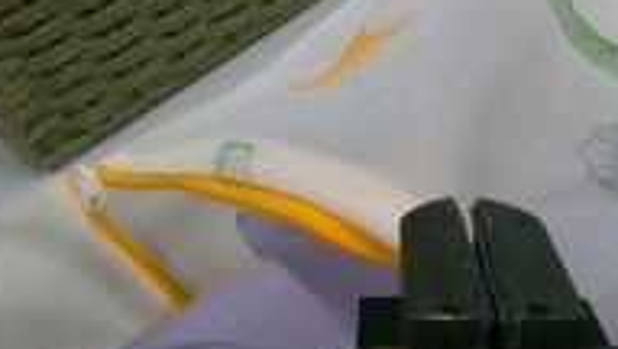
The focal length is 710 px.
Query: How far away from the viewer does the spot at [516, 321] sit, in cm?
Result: 7.5 cm
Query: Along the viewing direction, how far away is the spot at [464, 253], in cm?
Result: 8.9 cm
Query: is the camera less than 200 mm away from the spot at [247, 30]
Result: no
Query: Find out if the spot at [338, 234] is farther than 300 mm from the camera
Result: no
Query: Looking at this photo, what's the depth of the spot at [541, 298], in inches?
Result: 3.1 in
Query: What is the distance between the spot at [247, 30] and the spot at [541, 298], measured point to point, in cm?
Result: 30.2 cm
